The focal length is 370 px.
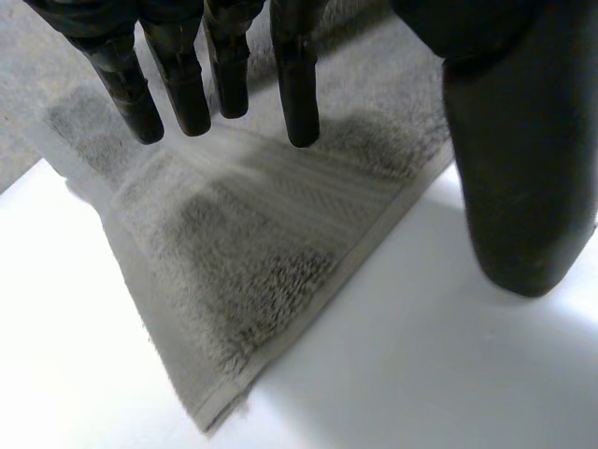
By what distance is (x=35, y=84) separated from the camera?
54.1cm

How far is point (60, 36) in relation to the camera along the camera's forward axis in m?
0.538

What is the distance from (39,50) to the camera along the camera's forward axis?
53.0 centimetres

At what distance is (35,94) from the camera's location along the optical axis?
21.47 inches

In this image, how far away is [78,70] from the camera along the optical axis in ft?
1.853

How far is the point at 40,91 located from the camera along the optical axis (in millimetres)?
548

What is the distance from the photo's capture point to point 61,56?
54.7 centimetres

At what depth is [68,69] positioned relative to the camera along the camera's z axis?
0.558 m
